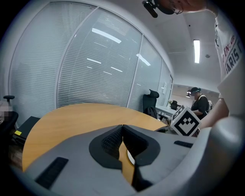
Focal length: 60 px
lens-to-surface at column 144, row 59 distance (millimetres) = 1025
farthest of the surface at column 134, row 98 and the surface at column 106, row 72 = surface at column 134, row 98
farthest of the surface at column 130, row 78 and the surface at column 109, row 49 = surface at column 130, row 78
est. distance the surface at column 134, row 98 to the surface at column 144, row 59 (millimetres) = 836
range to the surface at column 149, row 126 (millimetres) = 418
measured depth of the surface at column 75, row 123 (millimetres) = 265
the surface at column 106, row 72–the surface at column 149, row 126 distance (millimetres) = 795
